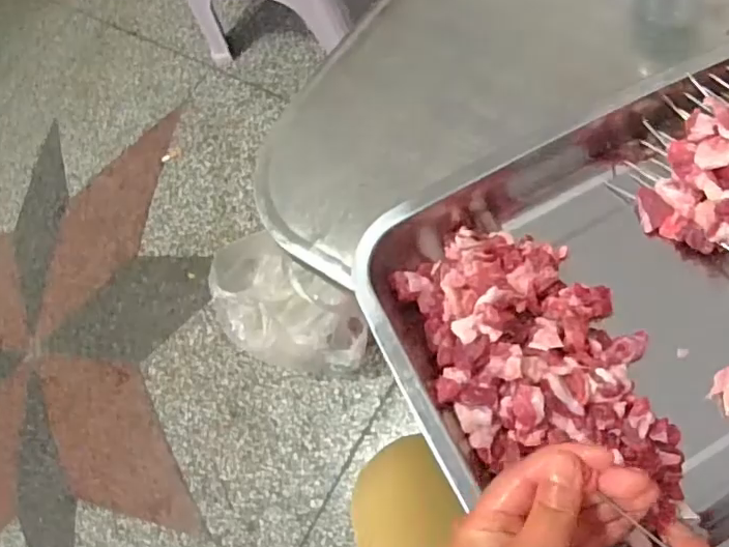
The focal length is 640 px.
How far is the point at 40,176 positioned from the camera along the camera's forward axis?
1.43 meters

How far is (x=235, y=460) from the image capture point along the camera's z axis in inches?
38.79

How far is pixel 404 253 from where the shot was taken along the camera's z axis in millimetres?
409

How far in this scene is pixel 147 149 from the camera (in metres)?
1.29

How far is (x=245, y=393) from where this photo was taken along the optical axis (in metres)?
1.01

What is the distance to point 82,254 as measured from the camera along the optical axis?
4.024 feet

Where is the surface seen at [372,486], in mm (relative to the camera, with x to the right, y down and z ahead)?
(1, 168, 493)

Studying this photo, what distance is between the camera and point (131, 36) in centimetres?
146.0

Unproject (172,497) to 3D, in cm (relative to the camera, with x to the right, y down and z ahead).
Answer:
(-34.3, 35.3, 99.2)

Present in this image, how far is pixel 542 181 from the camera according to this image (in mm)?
408

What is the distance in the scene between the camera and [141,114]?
4.397ft
